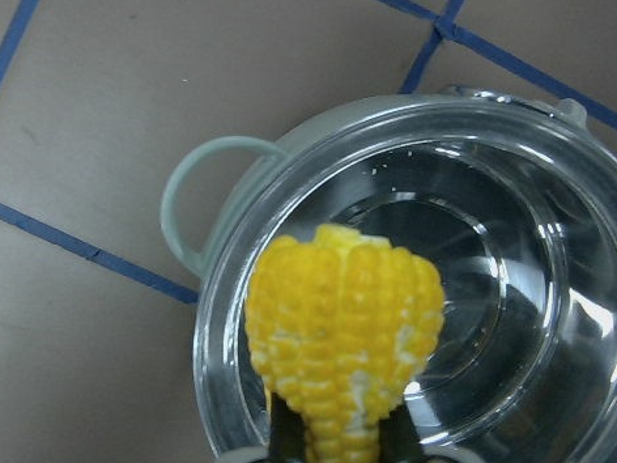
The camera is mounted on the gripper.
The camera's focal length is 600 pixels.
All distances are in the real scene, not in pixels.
The distance separating the spot at (x=17, y=59) and the spot at (x=556, y=327) is roughly 36.5 cm.
The distance between the camera and the spot at (x=113, y=46) comes out to 37.4 cm.
The depth of the spot at (x=64, y=212) is 39.0 cm.
The spot at (x=3, y=462) is at a depth of 41.6 cm.
From where the picture was taken, the spot at (x=41, y=459) is about 41.8 cm away.
The z-distance from the camera to the spot at (x=17, y=59) is 37.1 cm.
The Euclidean distance from the spot at (x=64, y=212) to the spot at (x=113, y=46) measures 11.2 cm.
The distance between the lens and the spot at (x=556, y=327) is 35.6 cm.
